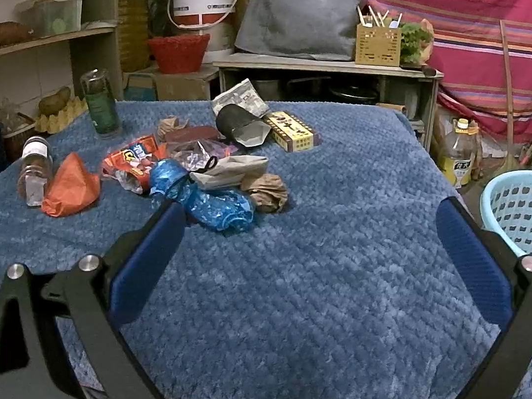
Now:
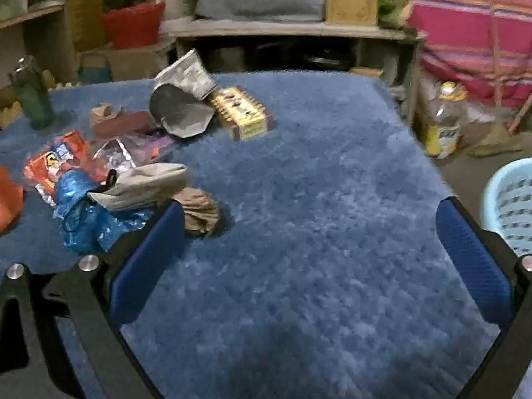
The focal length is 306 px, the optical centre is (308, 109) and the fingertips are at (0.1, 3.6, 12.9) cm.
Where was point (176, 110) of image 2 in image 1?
[243, 124]
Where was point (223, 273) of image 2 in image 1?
[292, 234]
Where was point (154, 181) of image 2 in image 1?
[244, 166]
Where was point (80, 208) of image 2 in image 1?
[178, 185]
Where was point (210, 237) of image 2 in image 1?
[279, 212]
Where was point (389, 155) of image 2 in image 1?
[410, 164]
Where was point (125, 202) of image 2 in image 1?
[218, 182]
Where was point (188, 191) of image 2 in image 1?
[267, 175]
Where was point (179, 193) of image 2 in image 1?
[261, 177]
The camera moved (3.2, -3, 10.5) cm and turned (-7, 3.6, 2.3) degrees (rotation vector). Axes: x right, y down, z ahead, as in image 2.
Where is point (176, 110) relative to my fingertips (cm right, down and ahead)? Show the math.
Match in image 1: (243, 124)
Lens distortion: too large to triangulate
Depth by eye ~ 34.3 cm
Right of the camera ~ -15.9 cm
Down from the camera ~ 0.1 cm
Offset = (right, down, depth) - fingertips = (-15.9, 0.1, 34.3) - (0.1, 3.6, 12.9) = (-16.0, -3.5, 21.4) cm
Would the fingertips close on that exact spot? no
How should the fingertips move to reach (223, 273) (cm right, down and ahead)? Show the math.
Match in image 1: (292, 234)
Lens distortion: too large to triangulate
Depth by eye ~ 19.3 cm
Right of the camera ~ -6.2 cm
Down from the camera ~ 11.9 cm
Offset = (right, down, depth) - fingertips = (-6.2, 11.9, 19.3) - (0.1, 3.6, 12.9) = (-6.3, 8.3, 6.4) cm
Would the fingertips close on that exact spot? no
